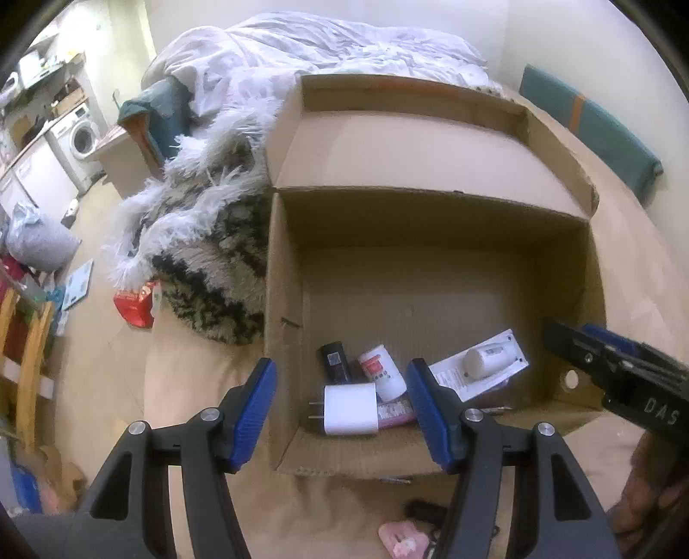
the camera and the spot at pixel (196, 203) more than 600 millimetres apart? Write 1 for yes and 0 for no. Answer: 0
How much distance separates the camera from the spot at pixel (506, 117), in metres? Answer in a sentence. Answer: Looking through the camera, the spot at pixel (506, 117) is about 0.238 metres away.
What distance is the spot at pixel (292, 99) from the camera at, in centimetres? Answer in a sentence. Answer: The camera is separated from the spot at pixel (292, 99) by 20.3 centimetres.
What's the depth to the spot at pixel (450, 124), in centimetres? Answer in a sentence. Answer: Measured from the camera, the spot at pixel (450, 124) is 24.0 centimetres away.
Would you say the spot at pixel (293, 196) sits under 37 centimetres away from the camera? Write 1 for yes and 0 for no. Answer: 1
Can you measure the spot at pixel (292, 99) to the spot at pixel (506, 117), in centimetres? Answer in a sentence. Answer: The estimated distance from the spot at pixel (506, 117) to the spot at pixel (292, 99) is 26.5 centimetres.
